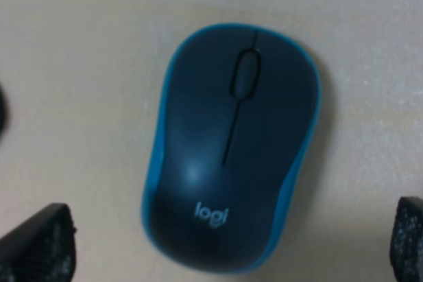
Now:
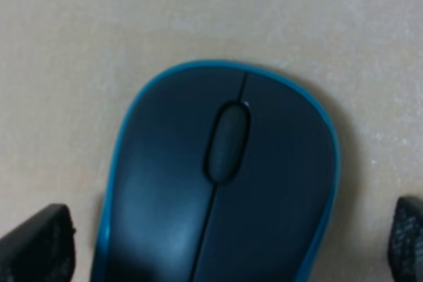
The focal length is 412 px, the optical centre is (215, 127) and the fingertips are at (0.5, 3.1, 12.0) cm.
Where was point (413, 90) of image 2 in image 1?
[372, 46]
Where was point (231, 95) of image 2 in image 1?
[247, 44]
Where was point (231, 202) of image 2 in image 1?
[248, 114]
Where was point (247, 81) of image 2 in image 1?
[258, 35]
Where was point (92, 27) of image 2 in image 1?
[140, 1]
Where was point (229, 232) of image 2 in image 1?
[247, 134]
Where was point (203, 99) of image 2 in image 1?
[228, 47]
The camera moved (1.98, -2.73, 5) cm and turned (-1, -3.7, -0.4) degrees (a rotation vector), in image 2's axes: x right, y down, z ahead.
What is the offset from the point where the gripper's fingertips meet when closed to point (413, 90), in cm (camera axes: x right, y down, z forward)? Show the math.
In image 1: (372, 46)
Lens distortion: small
Without the rotation = (372, 46) rotated by (1, 3.7, 0.4) degrees = (405, 37)
Disparity in y = 37 − 90 = -53 px
Pixels from centre = 37 − 127 = -90 px
Depth = (focal length × move down − pixels from centre × move ahead) ÷ disparity = (412 × (-2.73) − (-90) × 5) ÷ (-53) = (-1124.76 − (-450)) ÷ (-53) = -674.76 ÷ (-53) = 12.7 cm
Right of the camera = (x − centre x) × depth ÷ focal length = (413 − 215) × 12.7 ÷ 412 = 6.1 cm
Down from the camera = (y − centre y) × depth ÷ focal length = (90 − 127) × 12.7 ÷ 412 = -1.1 cm
Offset = (right, down, depth) − fingertips = (6.1, -1.1, 12.7) − (0.5, 3.1, 12.0) = (5.6, -4.2, 0.7) cm
Between the fingers? no
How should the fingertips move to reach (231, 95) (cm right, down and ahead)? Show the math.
In image 1: (247, 44)
Lens distortion: small
Without the rotation = (247, 44) rotated by (1, 3.7, 0.4) degrees = (275, 36)
Disparity in y = 36 − 95 = -59 px
Pixels from centre = 36 − 127 = -91 px
Depth = (focal length × move down − pixels from centre × move ahead) ÷ disparity = (412 × (-2.73) − (-91) × 5) ÷ (-59) = (-1124.76 − (-455)) ÷ (-59) = -669.76 ÷ (-59) = 11.4 cm
Right of the camera = (x − centre x) × depth ÷ focal length = (231 − 215) × 11.4 ÷ 412 = 0.4 cm
Down from the camera = (y − centre y) × depth ÷ focal length = (95 − 127) × 11.4 ÷ 412 = -0.9 cm
Offset = (right, down, depth) − fingertips = (0.4, -0.9, 11.4) − (0.5, 3.1, 12.0) = (-0.1, -4.0, -0.6) cm
Between the fingers? no
